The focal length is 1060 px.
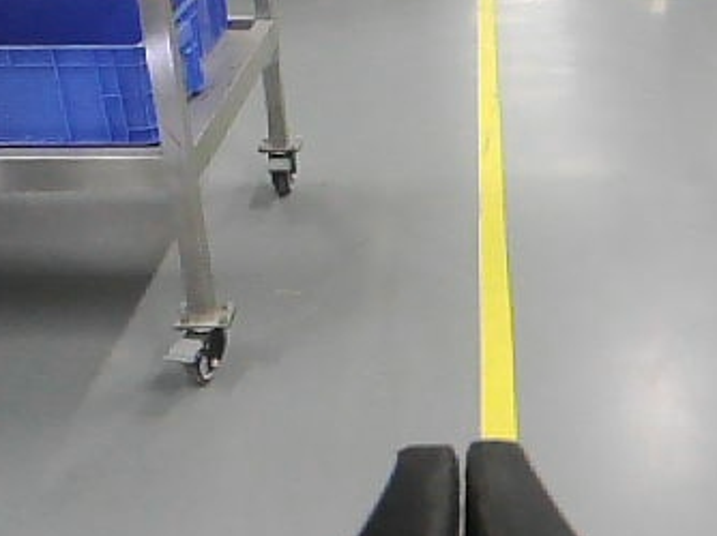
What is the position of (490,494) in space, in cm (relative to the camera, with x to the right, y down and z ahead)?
(1.3, 2.2, 10.1)

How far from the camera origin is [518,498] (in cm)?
10.1

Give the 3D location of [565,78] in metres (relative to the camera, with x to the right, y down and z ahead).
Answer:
(0.606, -0.558, 3.071)

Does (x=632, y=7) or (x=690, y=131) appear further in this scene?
(x=632, y=7)

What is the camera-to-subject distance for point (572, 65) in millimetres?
3165

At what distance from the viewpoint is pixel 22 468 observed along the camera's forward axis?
164.3cm

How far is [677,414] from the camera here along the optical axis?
1.629m

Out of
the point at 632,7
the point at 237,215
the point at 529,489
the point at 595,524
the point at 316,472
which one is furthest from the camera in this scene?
the point at 632,7

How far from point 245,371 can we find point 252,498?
0.330m

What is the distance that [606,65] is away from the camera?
10.332ft

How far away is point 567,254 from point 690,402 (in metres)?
0.534

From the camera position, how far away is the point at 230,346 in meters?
1.901

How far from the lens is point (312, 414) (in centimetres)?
170.3

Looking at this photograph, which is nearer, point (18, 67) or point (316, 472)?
point (316, 472)

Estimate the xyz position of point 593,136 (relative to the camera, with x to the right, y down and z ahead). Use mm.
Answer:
(598, -337, 2666)

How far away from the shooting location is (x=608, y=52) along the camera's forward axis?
325.0 cm

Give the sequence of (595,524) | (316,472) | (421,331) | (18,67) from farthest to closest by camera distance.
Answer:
1. (421,331)
2. (18,67)
3. (316,472)
4. (595,524)

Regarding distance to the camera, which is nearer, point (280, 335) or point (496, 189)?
point (280, 335)

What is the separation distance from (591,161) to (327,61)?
1.108m

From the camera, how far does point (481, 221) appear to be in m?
2.268

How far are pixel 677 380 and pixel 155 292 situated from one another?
3.274 feet

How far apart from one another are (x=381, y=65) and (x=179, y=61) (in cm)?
170.4

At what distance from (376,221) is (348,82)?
0.945 meters
